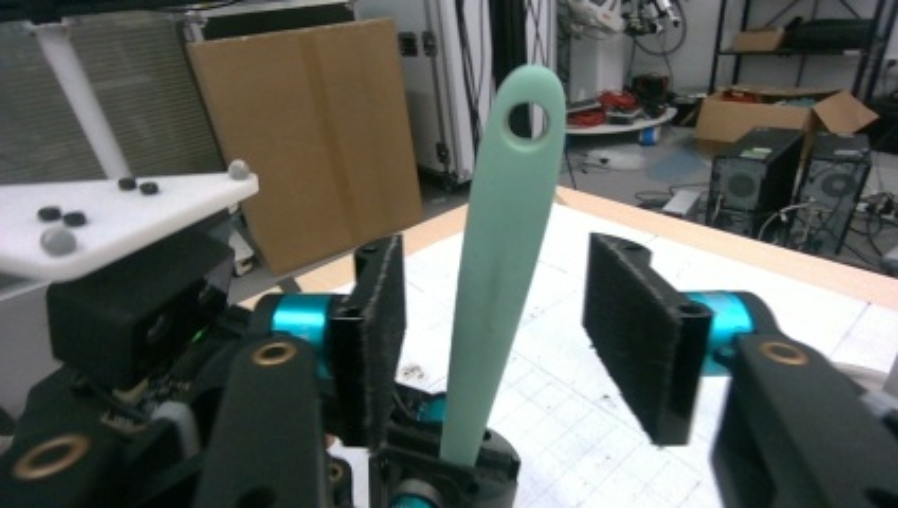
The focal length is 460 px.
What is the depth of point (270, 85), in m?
1.666
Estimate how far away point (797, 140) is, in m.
1.588
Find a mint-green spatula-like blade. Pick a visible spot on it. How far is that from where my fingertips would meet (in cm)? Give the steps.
Where the fingertips would meet: pixel (485, 279), depth ≈ 11.2 cm
Mint-green spatula-like blade: pixel (515, 174), depth ≈ 8.2 cm
Ahead = object depth - fingertip depth = 8.2 - 11.2 = -3.0 cm
Right of the fingertips ≈ 0.3 cm
Down from the fingertips ≈ -2.0 cm
Straight-line distance = sqrt(ahead^2 + right^2 + down^2) = sqrt((-3.0)^2 + 0.3^2 + (-2.0)^2) = 3.6 cm
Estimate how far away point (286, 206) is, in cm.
185.7
